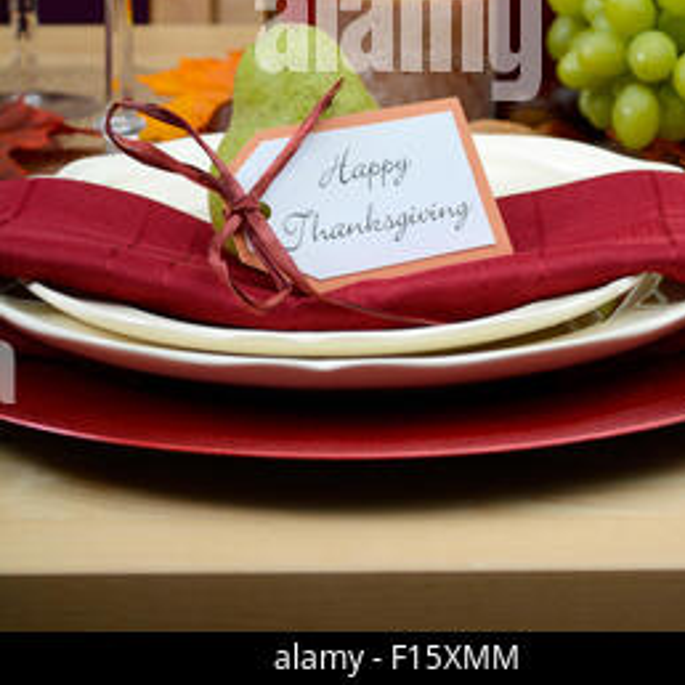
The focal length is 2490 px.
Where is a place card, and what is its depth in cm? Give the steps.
Location: (380, 195)
Endpoints: (240, 181), (492, 197)
Size in the image = sqrt((492 - 240)^2 + (197 - 181)^2) = 253 px
Physical size ≈ 9.1 cm
Depth = focal length * physical size / size in the image = 2490 * 9.1 / 253 = 89.6 cm
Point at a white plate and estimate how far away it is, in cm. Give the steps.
Location: (503, 179)
Endpoints: (35, 285), (667, 168)
Size in the image = sqrt((667 - 35)^2 + (285 - 168)^2) = 643 px
Physical size ≈ 25.0 cm
Depth = focal length * physical size / size in the image = 2490 * 25.0 / 643 = 96.8 cm
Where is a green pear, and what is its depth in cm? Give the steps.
Location: (288, 86)
Endpoints: (211, 195), (333, 41)
Size in the image = sqrt((333 - 211)^2 + (195 - 41)^2) = 196 px
Physical size ≈ 7.3 cm
Depth = focal length * physical size / size in the image = 2490 * 7.3 / 196 = 92.7 cm
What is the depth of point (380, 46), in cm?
111.1
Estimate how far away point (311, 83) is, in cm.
92.4
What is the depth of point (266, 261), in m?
0.872
